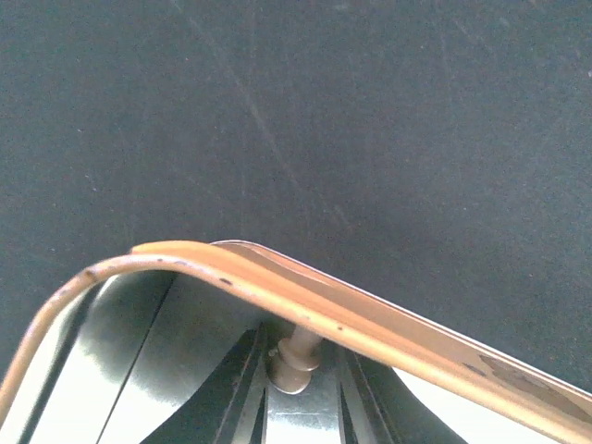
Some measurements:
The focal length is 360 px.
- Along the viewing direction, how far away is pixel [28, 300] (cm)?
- About 10.7 centimeters.
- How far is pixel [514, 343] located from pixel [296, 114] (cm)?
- About 9.0 centimeters.
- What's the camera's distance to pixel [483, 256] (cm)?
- About 10.2 centimeters.
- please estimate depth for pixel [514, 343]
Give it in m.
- About 0.100 meters.
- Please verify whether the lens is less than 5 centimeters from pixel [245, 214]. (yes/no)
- No.
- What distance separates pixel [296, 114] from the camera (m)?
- About 0.106 meters.
